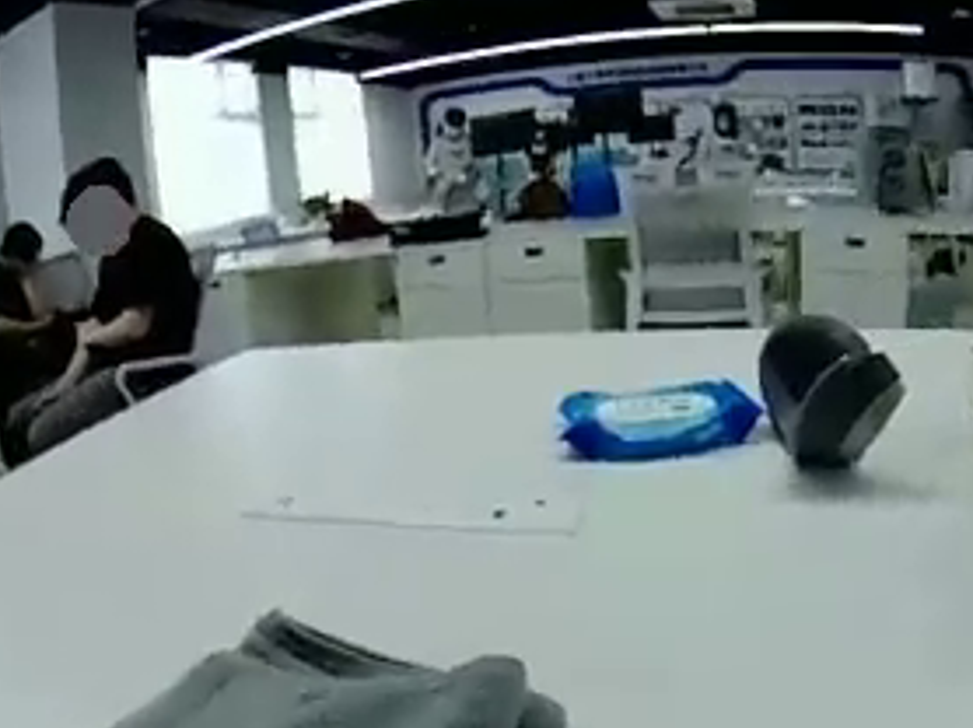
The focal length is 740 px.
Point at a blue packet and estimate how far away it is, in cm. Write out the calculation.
Location: (684, 418)
Edges: (561, 431), (759, 412)
Size in pixels = √((759 - 561)² + (431 - 412)²) = 199 px
True size ≈ 17.9 cm
Distance from the camera = focal length · true size / size in pixels = 740 · 17.9 / 199 = 66.6 cm
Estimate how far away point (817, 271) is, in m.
2.50
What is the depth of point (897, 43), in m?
5.29
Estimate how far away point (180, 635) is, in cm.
43.1
